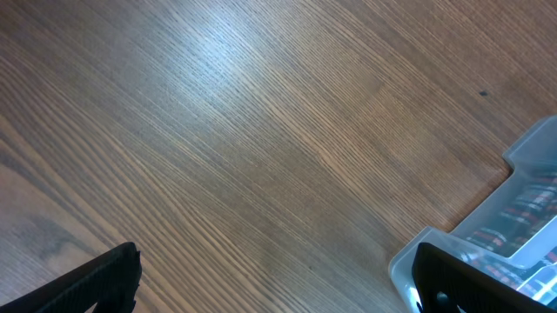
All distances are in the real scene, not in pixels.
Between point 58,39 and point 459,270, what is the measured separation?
366 mm

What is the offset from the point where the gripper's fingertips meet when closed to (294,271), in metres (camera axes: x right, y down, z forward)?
(0.017, 0.087, 0.201)

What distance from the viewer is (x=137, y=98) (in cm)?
28.2

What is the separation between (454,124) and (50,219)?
42.7 centimetres

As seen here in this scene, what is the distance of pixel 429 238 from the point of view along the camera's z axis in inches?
11.41

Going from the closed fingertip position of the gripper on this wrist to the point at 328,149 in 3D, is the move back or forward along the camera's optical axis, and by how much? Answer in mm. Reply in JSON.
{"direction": "forward", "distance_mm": 191}

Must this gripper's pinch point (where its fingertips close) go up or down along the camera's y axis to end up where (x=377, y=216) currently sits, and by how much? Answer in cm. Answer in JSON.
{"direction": "down", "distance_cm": 2.7}

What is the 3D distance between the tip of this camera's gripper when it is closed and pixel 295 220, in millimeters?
200

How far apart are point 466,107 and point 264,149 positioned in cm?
20.9

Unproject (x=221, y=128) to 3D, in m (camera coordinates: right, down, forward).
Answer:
(-0.058, -0.029, 0.284)

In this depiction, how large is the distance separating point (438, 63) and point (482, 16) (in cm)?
6.2

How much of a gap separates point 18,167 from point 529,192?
0.52 m

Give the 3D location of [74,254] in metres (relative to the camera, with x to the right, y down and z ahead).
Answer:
(-0.216, 0.102, 0.294)

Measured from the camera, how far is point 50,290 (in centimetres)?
6.2

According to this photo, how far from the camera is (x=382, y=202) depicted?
29.1 cm

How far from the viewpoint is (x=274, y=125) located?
28.4 cm

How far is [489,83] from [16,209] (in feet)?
1.65

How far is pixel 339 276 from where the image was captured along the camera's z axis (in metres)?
0.30

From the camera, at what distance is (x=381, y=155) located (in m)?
0.29

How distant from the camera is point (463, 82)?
282mm

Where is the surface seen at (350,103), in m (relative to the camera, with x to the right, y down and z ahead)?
(0.071, -0.054, 0.283)

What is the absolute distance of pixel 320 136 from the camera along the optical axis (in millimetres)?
285
